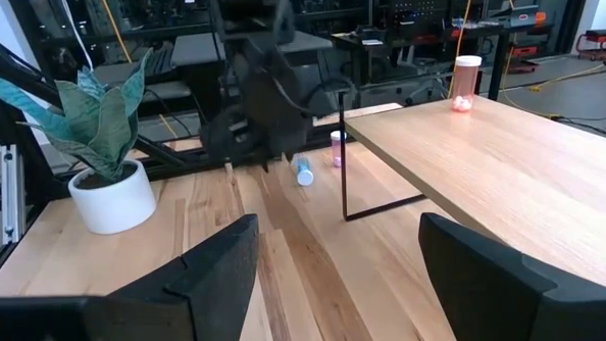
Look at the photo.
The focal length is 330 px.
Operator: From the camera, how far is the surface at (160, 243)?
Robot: around 0.5 m
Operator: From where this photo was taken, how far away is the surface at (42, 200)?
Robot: around 0.6 m
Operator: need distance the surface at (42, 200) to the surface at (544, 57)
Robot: around 5.6 m
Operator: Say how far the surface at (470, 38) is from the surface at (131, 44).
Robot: around 3.0 m
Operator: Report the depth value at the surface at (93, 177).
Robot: around 0.5 m
